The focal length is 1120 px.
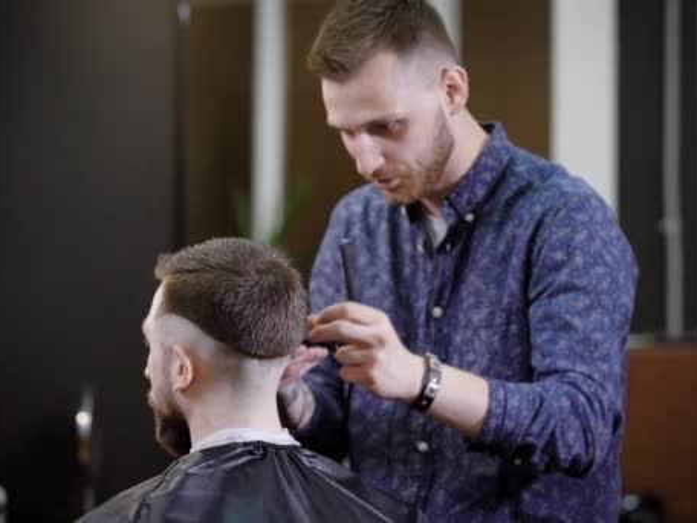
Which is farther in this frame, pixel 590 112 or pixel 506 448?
pixel 590 112

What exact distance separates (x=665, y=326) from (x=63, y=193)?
11.3 ft

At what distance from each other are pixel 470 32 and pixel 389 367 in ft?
14.0

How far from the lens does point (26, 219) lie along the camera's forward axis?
2754 mm

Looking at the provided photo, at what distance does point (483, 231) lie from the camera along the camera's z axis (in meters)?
1.84

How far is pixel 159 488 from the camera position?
1589 millimetres

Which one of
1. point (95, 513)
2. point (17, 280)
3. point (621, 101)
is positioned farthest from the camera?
point (621, 101)

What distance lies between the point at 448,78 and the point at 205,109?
3629mm

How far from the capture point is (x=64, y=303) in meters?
2.80

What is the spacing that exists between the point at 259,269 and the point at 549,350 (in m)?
0.45

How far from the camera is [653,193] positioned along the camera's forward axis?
17.6ft

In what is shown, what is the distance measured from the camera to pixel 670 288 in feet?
17.5

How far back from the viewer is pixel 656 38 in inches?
210

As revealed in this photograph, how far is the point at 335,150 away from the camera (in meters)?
5.63

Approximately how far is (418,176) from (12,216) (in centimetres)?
130

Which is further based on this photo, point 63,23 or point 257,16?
point 257,16

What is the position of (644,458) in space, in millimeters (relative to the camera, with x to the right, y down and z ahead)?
(1173, 780, 4405)

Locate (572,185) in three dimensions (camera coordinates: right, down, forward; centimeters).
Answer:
(36, -12, 181)

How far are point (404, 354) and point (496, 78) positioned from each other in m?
4.18

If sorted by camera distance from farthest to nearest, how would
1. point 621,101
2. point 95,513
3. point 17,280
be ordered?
point 621,101, point 17,280, point 95,513

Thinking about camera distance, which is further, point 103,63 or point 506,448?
point 103,63

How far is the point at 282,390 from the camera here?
179 cm

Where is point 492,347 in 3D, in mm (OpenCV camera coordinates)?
(231, 138, 1781)
